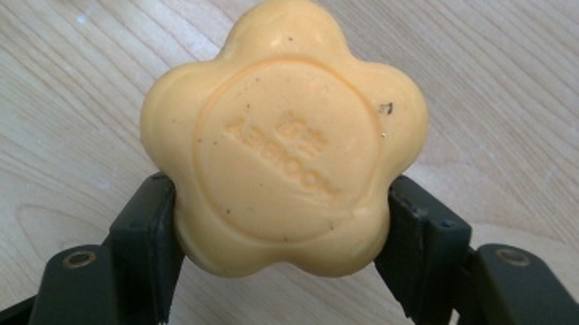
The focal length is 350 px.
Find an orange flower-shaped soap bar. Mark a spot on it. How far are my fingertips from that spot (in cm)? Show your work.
Where the fingertips would meet: at (282, 203), depth ≈ 11.2 cm
Orange flower-shaped soap bar: at (285, 123), depth ≈ 6.7 cm
Ahead = object depth - fingertip depth = 6.7 - 11.2 = -4.5 cm
Right of the fingertips ≈ -0.3 cm
Down from the fingertips ≈ -1.8 cm
Total distance = √(ahead² + right² + down²) = √((-4.5)² + (-0.3)² + (-1.8)²) = 4.9 cm
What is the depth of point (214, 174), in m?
0.070
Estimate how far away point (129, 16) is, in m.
0.136
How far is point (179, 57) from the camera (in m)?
0.138
